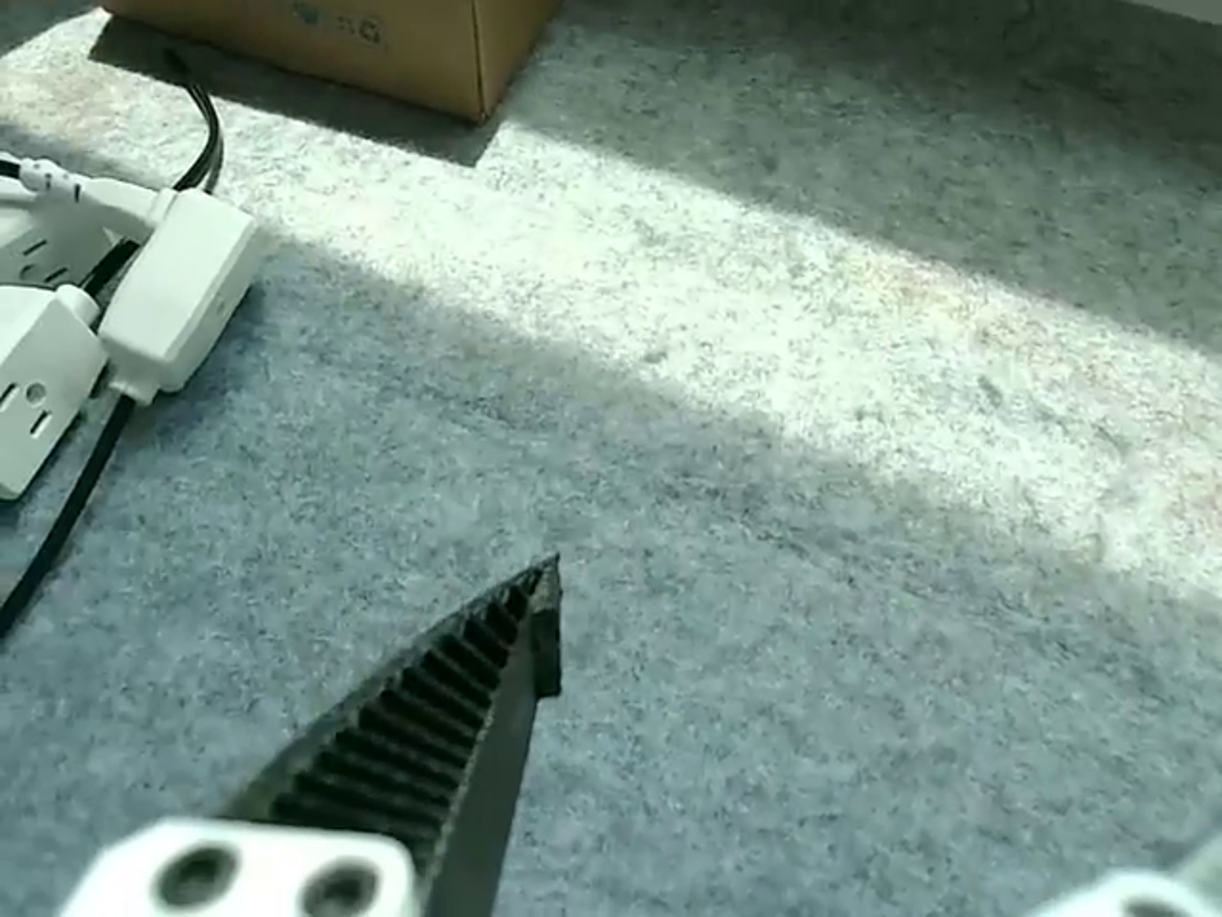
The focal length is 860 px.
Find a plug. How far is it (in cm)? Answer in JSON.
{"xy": [172, 306], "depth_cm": 21.4}
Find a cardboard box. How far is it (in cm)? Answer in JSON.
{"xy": [447, 56], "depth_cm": 27.4}
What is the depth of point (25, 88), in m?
0.289
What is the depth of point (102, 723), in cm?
19.1
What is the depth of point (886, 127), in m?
0.306
